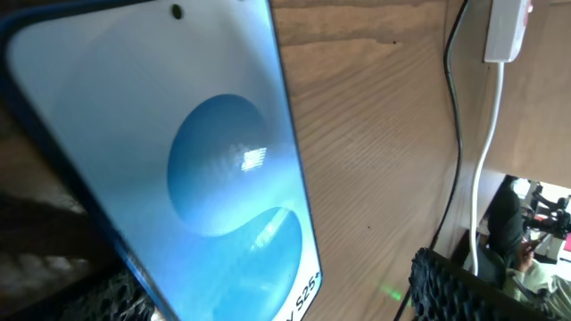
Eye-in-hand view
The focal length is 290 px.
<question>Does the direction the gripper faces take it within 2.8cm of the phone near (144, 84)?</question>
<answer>Nope</answer>
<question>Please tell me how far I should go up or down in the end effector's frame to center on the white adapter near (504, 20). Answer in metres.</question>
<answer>Up 0.072m</answer>
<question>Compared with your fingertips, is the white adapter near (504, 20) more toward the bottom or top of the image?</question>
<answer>Top</answer>
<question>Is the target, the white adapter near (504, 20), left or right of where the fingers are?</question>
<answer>Right</answer>
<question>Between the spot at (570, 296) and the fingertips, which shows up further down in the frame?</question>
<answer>The spot at (570, 296)</answer>
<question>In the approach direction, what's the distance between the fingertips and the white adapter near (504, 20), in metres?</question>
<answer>About 0.258m</answer>
